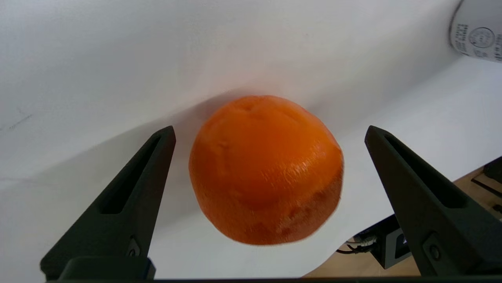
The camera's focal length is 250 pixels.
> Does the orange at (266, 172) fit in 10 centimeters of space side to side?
yes
